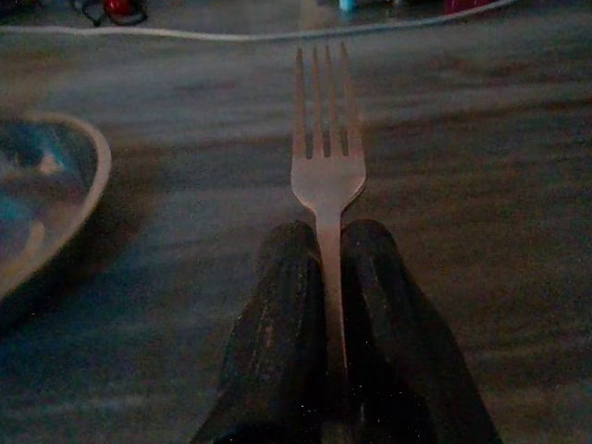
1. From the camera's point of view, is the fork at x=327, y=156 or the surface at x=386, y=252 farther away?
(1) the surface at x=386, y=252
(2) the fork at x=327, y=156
2
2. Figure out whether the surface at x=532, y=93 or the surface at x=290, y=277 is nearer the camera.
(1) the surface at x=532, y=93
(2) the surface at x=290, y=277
2
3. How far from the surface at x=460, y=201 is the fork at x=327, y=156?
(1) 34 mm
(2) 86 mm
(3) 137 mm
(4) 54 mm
4
